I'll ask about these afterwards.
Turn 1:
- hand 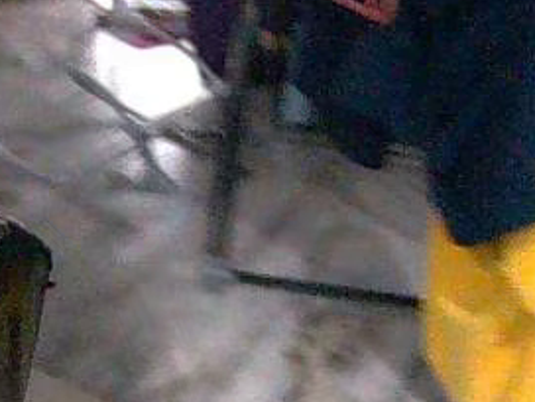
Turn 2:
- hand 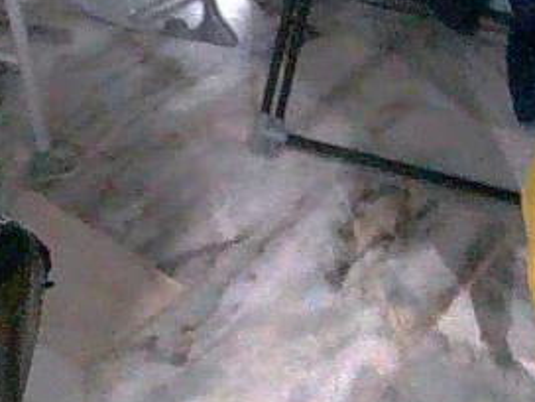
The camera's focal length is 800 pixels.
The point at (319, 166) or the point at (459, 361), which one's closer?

point at (459, 361)

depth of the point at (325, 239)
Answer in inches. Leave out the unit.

44.1

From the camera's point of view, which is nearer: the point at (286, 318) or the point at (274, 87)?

point at (286, 318)

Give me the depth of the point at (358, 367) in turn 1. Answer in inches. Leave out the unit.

46.9

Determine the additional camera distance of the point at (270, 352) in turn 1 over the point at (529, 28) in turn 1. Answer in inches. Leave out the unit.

18.8

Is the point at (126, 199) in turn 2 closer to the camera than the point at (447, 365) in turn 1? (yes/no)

no

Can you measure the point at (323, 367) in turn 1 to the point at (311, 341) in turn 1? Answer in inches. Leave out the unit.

2.3

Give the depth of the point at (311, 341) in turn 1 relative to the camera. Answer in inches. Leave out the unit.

48.5

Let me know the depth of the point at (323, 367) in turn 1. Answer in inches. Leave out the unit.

46.6

